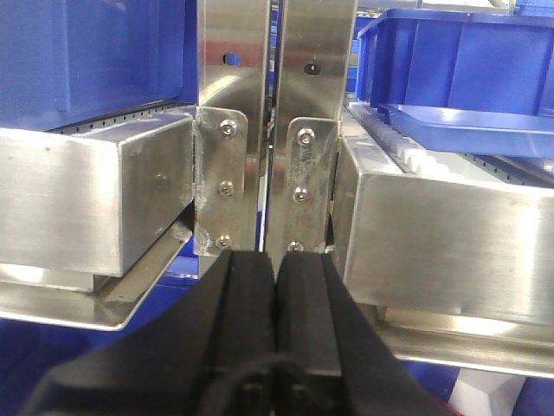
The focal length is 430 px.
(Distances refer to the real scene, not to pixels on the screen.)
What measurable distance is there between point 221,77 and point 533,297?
0.23 m

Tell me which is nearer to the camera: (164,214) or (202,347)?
(202,347)

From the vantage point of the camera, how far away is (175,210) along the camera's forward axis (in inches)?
12.15

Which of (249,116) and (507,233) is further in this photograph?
(249,116)

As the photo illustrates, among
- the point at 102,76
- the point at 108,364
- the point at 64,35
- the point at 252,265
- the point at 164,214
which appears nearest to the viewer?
the point at 108,364

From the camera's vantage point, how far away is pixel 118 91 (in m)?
0.45

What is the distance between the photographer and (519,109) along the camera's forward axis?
667 millimetres

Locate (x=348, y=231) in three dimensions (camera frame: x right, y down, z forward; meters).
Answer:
(0.039, 0.021, 0.207)

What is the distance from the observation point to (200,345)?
0.230ft

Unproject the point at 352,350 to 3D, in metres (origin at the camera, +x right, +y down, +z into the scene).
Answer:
(0.015, 0.028, 0.074)

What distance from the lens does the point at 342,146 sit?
28.8 centimetres

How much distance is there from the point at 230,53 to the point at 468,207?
0.625ft

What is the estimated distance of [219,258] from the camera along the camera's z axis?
0.11 metres

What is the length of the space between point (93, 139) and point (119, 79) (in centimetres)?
27.7

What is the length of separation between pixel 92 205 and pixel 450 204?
163 mm

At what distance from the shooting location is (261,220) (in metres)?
0.35

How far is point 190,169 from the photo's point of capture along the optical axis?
0.32 meters

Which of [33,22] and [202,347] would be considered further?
[33,22]

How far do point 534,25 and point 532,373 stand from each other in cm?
57.2

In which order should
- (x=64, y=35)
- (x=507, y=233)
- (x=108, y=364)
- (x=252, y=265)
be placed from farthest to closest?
(x=64, y=35) > (x=507, y=233) > (x=252, y=265) > (x=108, y=364)

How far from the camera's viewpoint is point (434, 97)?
26.28 inches

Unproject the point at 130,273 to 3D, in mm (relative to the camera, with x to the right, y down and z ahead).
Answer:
(-76, 47, 239)

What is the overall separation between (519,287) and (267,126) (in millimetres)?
188
